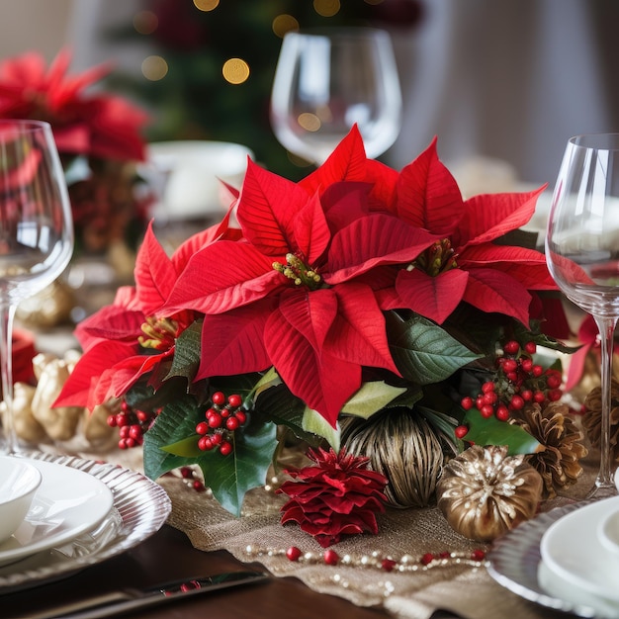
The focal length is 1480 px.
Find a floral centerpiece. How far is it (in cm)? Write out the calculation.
Position in the image: (328, 325)
Opposite edges: (67, 381), (554, 286)
Size in the image = √((554 − 67)² + (381 − 286)²) = 496 px
Actual size ≈ 38.7 cm
Depth = focal length × actual size ÷ size in the image = 1480 × 38.7 ÷ 496 = 115.5 cm
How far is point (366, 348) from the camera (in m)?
1.115
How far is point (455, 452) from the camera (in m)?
1.154
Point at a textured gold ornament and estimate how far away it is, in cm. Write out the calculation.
Position in the image: (487, 491)
Opposite edges: (438, 502), (541, 481)
Size in the image = √((541 − 438)² + (502 − 481)²) = 105 px
Actual size ≈ 7.8 cm
Depth = focal length × actual size ÷ size in the image = 1480 × 7.8 ÷ 105 = 109.9 cm
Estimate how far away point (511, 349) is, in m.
1.146
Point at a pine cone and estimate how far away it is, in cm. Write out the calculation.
Position in the image: (554, 444)
Opposite edges: (539, 404), (565, 487)
Size in the image = √((565 − 539)² + (487 − 404)²) = 87 px
Actual size ≈ 6.8 cm
Depth = focal length × actual size ÷ size in the image = 1480 × 6.8 ÷ 87 = 115.7 cm
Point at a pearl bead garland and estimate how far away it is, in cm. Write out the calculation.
Position in the image: (376, 559)
Opposite edges: (245, 553), (485, 563)
Size in the image = √((485 − 245)² + (563 − 553)²) = 240 px
Actual size ≈ 17.5 cm
Depth = focal length × actual size ÷ size in the image = 1480 × 17.5 ÷ 240 = 107.9 cm
